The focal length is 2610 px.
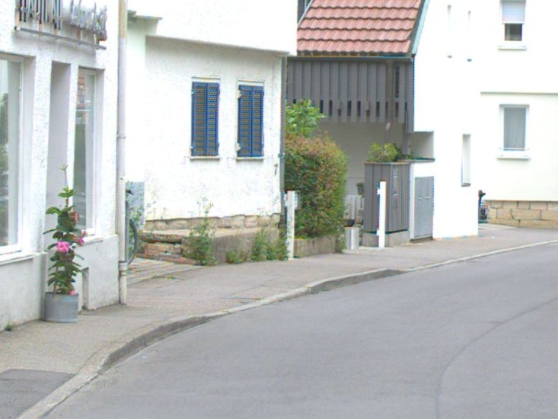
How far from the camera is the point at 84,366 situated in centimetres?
1955

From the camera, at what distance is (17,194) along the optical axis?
22.7 m

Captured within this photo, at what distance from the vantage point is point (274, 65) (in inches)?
1553

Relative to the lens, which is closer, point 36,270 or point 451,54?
point 36,270

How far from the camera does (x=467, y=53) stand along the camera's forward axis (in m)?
55.7

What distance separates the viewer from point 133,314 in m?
25.4

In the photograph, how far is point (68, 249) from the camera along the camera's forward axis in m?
23.9

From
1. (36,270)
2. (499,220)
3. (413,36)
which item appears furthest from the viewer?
(499,220)

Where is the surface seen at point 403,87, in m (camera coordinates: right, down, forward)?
(2.51, -2.45, 52.99)

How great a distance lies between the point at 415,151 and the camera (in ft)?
168

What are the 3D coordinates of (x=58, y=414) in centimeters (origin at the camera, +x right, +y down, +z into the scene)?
(-140, 129, 1647)

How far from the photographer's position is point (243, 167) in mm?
38491

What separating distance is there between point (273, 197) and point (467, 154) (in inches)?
663

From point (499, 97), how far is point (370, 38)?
7118 mm

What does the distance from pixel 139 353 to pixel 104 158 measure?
6116 millimetres

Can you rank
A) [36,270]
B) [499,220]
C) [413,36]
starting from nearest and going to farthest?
[36,270], [413,36], [499,220]

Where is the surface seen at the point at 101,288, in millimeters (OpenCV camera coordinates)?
(-1678, 742, 24648)

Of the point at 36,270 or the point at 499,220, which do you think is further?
the point at 499,220

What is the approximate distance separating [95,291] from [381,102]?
3115 centimetres

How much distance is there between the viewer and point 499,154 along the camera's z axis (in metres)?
59.8

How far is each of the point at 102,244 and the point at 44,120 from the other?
1.26 m

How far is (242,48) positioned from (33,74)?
52.8 ft
